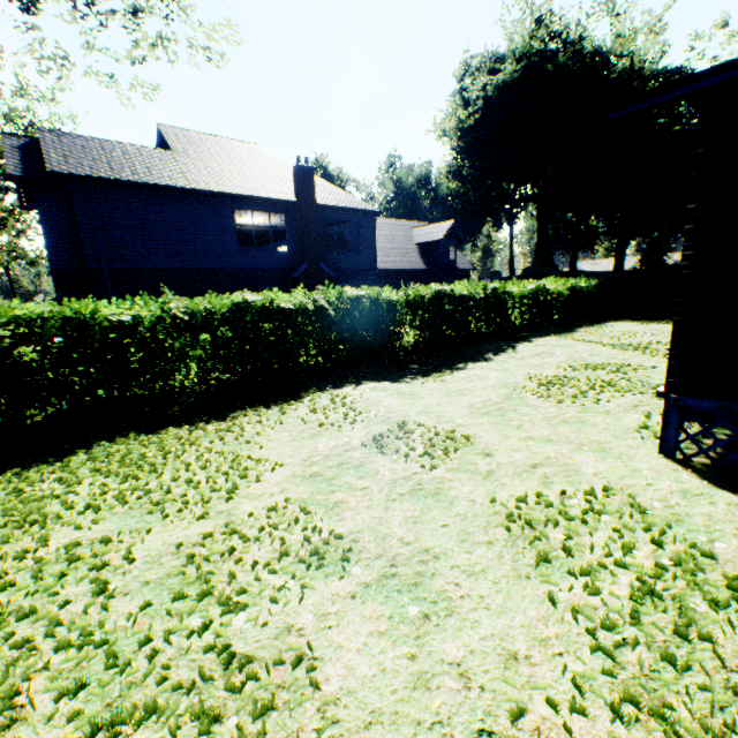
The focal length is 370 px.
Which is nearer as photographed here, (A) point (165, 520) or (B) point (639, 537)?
(B) point (639, 537)

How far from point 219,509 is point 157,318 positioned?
18.7 feet

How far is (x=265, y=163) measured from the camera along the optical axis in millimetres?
21656

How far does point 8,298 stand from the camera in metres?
78.9

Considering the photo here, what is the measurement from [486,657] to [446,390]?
278 inches

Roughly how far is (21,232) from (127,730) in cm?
8353

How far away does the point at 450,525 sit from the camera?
3777mm

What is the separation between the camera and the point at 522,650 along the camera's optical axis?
247 centimetres

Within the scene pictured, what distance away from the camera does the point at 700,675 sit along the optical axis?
2.26 meters

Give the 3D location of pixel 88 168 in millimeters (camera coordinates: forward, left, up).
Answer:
(14539, 11063, 7883)

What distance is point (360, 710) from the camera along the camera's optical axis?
85.6 inches

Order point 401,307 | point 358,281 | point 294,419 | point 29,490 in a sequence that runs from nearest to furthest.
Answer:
point 29,490 < point 294,419 < point 401,307 < point 358,281

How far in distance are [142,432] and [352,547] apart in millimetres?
5035

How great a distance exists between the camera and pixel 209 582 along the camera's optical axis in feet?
10.3

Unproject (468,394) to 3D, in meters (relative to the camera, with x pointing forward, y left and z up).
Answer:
(8.74, -2.36, -0.61)

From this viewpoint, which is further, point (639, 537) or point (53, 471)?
point (53, 471)

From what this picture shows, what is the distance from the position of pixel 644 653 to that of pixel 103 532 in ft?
16.2

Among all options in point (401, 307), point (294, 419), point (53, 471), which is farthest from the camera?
point (401, 307)

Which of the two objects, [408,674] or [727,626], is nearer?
[408,674]

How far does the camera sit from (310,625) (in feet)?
9.02

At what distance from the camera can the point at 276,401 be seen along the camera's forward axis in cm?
824

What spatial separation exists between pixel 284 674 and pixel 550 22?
54.3m

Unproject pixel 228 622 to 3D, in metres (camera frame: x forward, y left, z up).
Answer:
(2.76, 1.05, -1.89)
